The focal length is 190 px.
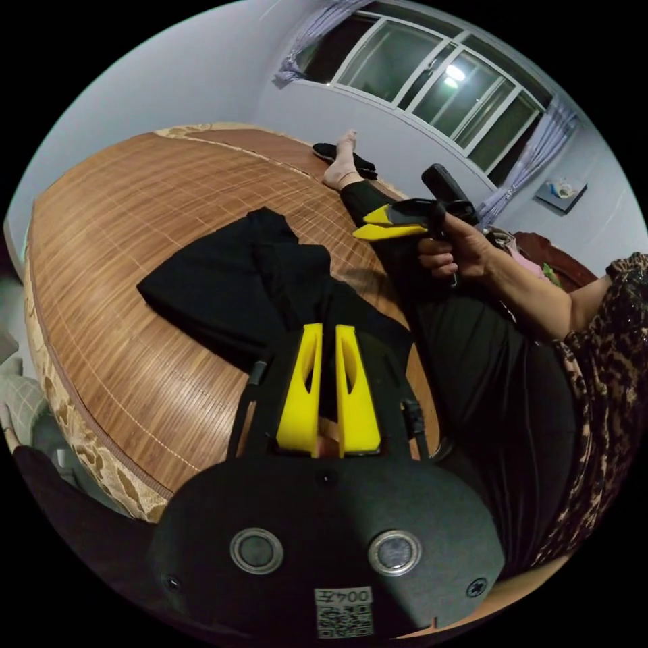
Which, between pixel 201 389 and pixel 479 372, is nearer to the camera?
pixel 201 389

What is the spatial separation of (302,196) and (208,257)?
0.394 meters

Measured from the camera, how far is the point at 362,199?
1.683 feet

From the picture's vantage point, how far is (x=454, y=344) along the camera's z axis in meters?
0.316

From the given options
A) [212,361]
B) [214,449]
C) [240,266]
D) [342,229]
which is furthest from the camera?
[342,229]

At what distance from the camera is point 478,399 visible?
0.267 m

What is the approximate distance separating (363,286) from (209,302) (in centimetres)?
29.0

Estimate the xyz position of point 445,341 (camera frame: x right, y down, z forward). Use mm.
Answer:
(231, 23, 331)

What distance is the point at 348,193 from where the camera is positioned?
0.550 metres

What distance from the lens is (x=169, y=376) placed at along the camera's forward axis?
16.3 cm

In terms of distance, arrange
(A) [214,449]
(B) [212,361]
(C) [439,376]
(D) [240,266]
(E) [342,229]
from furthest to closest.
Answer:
(E) [342,229]
(C) [439,376]
(D) [240,266]
(B) [212,361]
(A) [214,449]

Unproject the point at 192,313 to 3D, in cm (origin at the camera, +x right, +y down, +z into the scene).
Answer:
(-15.7, -1.9, 18.9)

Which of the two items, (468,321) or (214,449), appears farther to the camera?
(468,321)

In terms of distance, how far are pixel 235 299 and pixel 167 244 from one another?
0.620 ft

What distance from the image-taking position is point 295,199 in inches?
18.03

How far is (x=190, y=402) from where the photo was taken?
6.42 inches

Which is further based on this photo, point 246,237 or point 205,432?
point 246,237

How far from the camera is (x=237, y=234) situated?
10.81 inches

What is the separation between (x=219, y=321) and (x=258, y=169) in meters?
0.623

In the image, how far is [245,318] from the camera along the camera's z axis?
21.2cm

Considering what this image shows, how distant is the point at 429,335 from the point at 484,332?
112 mm

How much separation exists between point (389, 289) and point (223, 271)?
346 mm

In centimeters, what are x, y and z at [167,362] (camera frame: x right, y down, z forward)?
(-18.0, 3.6, 16.8)
